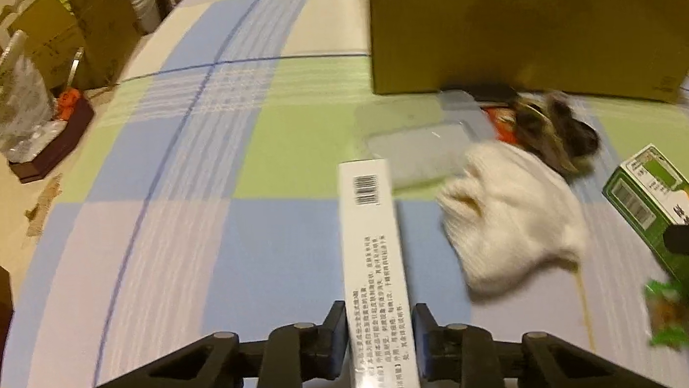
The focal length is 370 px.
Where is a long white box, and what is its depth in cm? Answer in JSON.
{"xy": [375, 254], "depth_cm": 15.3}
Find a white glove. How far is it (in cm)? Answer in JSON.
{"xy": [510, 224], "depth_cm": 16.3}
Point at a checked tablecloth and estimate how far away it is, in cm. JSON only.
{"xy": [196, 156], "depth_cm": 25.1}
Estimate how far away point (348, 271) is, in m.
0.149
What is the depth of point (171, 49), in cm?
34.5
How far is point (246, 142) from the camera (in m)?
0.258
